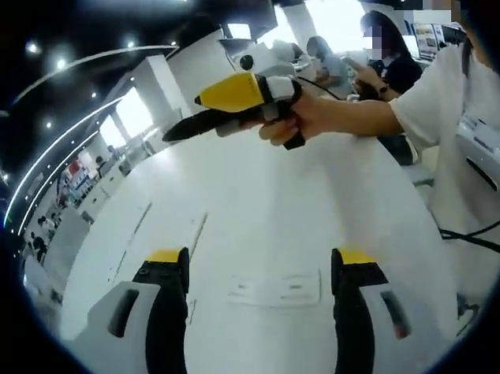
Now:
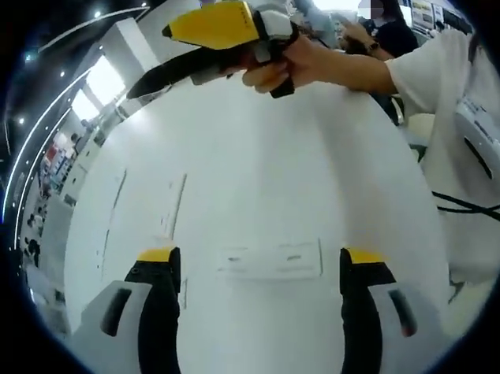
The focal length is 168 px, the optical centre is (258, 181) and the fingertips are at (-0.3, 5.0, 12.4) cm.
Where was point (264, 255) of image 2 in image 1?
[270, 284]
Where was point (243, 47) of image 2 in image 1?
[256, 106]
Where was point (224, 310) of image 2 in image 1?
[228, 330]
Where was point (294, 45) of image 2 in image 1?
[298, 102]
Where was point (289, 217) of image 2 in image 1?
[294, 252]
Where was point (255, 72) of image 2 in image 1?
[269, 127]
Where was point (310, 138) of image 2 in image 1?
[318, 182]
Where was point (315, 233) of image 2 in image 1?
[316, 264]
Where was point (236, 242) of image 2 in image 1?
[246, 273]
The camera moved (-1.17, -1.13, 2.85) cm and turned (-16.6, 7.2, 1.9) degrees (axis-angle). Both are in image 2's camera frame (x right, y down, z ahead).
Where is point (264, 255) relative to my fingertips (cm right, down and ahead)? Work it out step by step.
Same point in image 1: (270, 284)
Lens distortion: too large to triangulate
Estimated depth ≈ 15.6 cm
Right of the camera ≈ 0.6 cm
Down from the camera ≈ 7.4 cm
From the fingertips = (right, down, depth) - fingertips = (0.6, 7.4, 15.6) - (-0.3, 5.0, 12.4) = (0.9, 2.4, 3.2) cm
Would the fingertips close on that exact spot? no
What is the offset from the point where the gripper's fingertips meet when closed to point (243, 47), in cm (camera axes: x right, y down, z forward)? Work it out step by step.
Same point in image 1: (256, 106)
Lens distortion: too large to triangulate
Estimated depth ≈ 14.4 cm
Right of the camera ≈ -1.7 cm
Down from the camera ≈ -15.0 cm
From the fingertips = (right, down, depth) - fingertips = (-1.7, -15.0, 14.4) - (-0.3, 5.0, 12.4) = (-1.4, -20.0, 2.0) cm
Would the fingertips close on that exact spot? no
